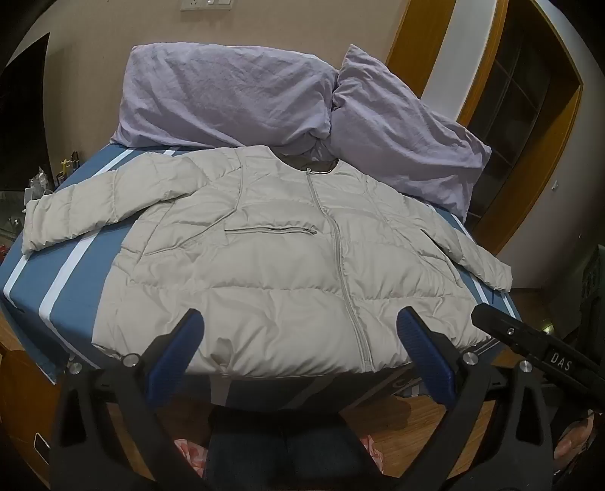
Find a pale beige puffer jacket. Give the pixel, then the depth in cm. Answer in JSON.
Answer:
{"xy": [287, 264], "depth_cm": 26.3}

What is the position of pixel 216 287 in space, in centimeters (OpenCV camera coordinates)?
(-8.5, 4.2, 22.1)

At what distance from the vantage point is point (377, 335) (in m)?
0.234

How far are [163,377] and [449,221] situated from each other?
79.9 cm

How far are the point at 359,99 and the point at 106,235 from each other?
65.7 centimetres

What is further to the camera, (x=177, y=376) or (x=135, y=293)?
(x=135, y=293)

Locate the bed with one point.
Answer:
[49,272]

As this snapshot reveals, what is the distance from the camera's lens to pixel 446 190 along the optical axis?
2.180ft

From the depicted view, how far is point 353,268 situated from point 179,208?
27.0 centimetres

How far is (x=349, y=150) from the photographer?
23.24 inches

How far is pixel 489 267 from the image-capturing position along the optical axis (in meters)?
0.489

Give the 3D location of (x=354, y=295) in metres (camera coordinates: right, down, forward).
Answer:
(0.067, 0.062, 0.286)

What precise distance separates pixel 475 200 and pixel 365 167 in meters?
1.287

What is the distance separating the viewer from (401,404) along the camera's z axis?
2.407 ft

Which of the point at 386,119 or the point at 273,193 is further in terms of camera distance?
the point at 386,119

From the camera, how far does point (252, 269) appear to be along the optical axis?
0.249 meters

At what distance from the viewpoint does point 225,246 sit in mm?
262

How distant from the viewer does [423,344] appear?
83 millimetres

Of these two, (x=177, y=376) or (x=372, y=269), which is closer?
(x=177, y=376)
